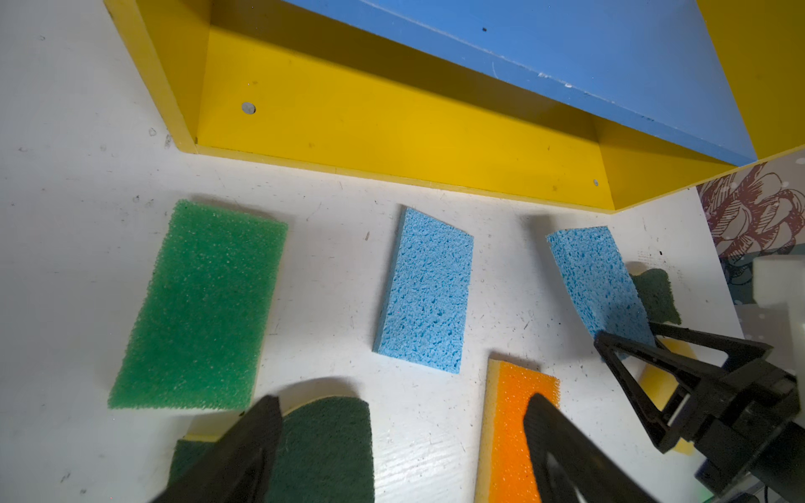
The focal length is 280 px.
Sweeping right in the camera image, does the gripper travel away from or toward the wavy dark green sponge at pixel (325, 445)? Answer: away from
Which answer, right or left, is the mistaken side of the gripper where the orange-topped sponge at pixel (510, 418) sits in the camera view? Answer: left
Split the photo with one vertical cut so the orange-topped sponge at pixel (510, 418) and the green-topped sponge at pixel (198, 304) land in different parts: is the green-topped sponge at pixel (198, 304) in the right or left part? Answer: left
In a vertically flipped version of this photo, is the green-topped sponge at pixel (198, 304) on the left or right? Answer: left
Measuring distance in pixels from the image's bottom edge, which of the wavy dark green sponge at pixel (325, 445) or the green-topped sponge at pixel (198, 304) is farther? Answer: the green-topped sponge
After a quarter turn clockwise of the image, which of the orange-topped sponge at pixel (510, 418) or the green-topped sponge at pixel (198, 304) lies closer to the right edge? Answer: the green-topped sponge
